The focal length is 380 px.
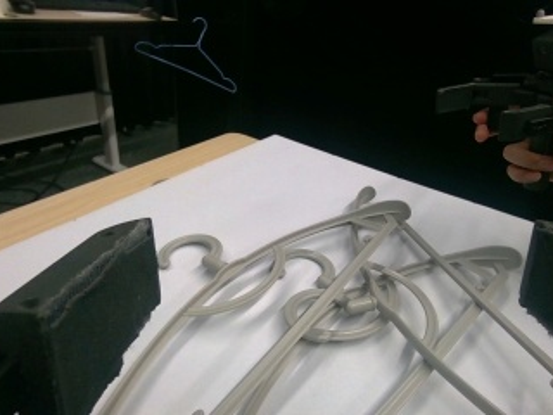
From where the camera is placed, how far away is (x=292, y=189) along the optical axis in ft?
1.797

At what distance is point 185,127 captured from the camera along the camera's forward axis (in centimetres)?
175.1

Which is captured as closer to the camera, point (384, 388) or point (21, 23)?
point (384, 388)

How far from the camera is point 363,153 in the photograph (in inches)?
44.70

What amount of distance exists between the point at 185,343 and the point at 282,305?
93 millimetres

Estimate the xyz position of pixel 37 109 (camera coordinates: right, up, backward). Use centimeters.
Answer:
(-98.9, 40.6, -163.1)

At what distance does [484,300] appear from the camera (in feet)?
1.147

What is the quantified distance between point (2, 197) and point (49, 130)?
13.42 inches

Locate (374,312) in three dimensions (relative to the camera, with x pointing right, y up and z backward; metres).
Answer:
(0.094, -0.100, -0.352)

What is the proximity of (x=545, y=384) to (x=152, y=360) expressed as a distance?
321 mm

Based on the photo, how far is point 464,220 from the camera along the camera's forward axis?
0.508 metres

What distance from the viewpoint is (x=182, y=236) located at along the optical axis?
0.430 m

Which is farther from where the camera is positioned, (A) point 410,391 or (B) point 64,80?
(B) point 64,80

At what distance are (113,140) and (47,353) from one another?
77.49 inches

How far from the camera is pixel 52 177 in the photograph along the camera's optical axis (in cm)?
184.8

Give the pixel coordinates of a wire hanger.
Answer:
(190, 56)

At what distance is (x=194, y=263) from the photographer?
15.46 inches
